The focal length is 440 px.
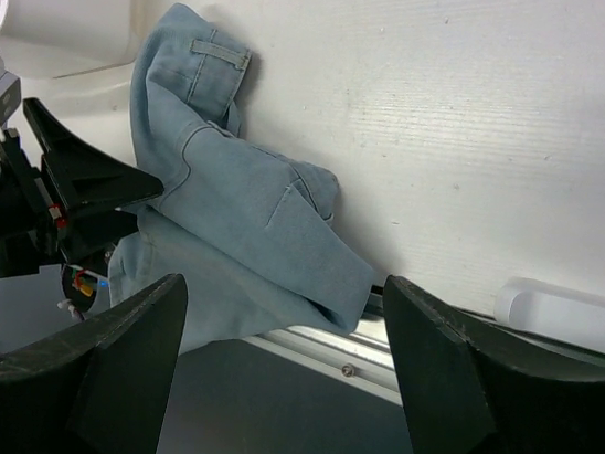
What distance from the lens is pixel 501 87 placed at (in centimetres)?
32.7

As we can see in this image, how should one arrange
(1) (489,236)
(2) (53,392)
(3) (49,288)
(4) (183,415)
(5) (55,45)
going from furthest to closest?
(3) (49,288) > (4) (183,415) > (5) (55,45) > (1) (489,236) > (2) (53,392)

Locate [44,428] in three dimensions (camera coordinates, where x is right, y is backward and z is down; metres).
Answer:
(-0.039, -0.064, 0.031)

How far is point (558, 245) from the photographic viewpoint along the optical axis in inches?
12.31

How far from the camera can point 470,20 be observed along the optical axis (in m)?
0.335

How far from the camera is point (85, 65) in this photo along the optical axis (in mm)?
533

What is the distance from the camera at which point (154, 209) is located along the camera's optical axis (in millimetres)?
420

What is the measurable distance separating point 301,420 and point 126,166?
291 millimetres

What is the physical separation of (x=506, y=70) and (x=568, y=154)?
0.076 meters

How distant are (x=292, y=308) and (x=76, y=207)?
0.192m

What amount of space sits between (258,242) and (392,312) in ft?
0.762

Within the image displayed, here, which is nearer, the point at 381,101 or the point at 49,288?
the point at 381,101

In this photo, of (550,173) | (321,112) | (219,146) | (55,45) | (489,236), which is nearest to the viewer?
(550,173)

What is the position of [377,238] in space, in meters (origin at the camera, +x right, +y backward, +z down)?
(0.064, -0.381, 0.010)

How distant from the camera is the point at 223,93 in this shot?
424 millimetres

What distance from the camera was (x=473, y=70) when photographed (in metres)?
0.336

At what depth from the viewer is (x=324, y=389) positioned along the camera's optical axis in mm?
413

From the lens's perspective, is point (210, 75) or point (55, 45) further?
point (55, 45)

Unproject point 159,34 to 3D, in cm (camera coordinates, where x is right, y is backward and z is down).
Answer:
(-14.1, -41.8, -18.9)

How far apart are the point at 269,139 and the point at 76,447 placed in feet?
1.250

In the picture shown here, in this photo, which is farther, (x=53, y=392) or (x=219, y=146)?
(x=219, y=146)

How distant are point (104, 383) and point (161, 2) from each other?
53.2 cm

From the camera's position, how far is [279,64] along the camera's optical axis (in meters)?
0.425
